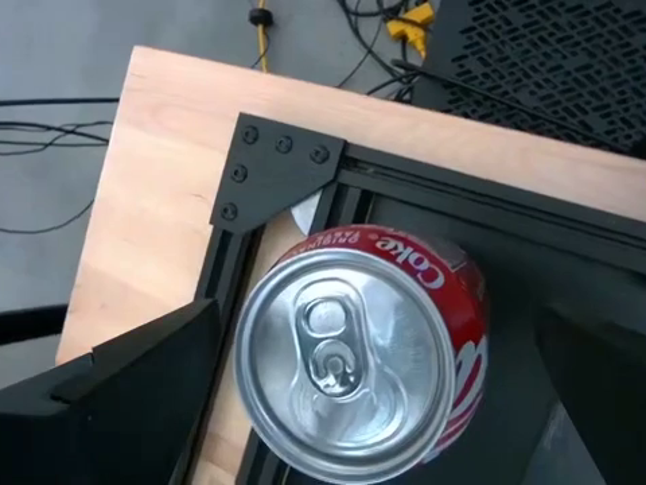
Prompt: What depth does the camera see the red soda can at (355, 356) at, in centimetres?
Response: Roughly 9.9 cm.

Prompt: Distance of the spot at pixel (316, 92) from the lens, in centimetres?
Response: Roughly 23.3 cm from the viewpoint.

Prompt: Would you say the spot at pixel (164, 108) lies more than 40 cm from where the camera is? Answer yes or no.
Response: No.

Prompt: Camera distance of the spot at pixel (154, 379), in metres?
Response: Maybe 0.077 m.

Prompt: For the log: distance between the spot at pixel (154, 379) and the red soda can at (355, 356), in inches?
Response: 1.7 in or so.

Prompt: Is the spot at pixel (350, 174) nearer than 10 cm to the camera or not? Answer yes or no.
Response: No.

